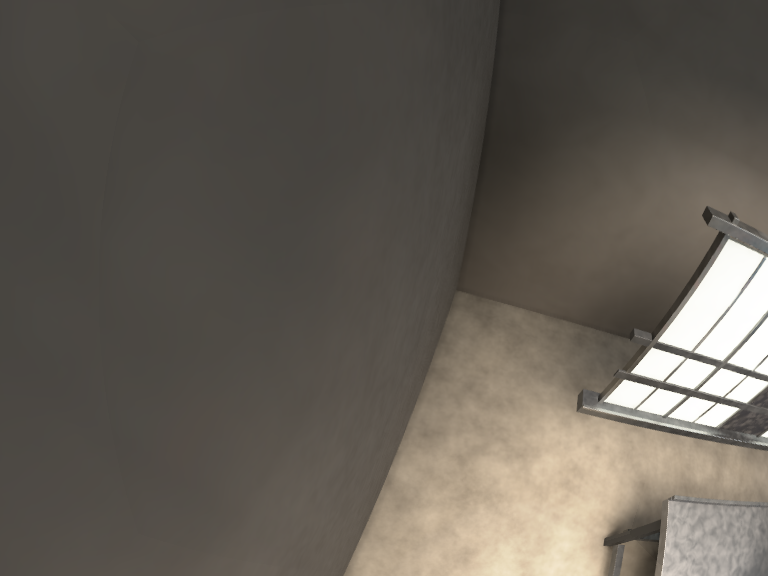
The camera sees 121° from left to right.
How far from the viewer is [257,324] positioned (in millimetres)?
337

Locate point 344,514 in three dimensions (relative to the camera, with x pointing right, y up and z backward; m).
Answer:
(-0.133, -0.764, -1.058)

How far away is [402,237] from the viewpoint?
0.79 metres

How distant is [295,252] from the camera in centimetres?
37.2

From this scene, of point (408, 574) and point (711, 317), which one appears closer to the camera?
point (711, 317)

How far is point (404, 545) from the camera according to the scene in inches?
68.31

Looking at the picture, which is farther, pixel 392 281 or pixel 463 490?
pixel 463 490

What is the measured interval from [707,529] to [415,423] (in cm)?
193.7

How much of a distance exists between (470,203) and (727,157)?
183.1 cm

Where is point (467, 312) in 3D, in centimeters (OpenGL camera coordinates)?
(69.9, -20.5, -298.5)

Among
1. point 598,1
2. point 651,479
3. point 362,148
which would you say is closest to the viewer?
point 362,148

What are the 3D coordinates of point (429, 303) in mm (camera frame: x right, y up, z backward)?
(197, -67, -1566)

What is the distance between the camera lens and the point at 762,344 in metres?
0.90

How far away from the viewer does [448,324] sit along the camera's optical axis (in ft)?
9.50

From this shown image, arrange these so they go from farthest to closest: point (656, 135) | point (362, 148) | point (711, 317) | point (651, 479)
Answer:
point (651, 479)
point (656, 135)
point (711, 317)
point (362, 148)

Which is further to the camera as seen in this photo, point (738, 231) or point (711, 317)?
point (711, 317)

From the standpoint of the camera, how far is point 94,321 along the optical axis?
16.1 centimetres

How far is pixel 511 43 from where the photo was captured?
166.0 centimetres

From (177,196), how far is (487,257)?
2.77 metres

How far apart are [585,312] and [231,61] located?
10.368 feet

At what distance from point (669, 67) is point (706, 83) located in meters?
0.26

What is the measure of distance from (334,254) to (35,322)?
371 millimetres

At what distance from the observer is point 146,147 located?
16.6cm
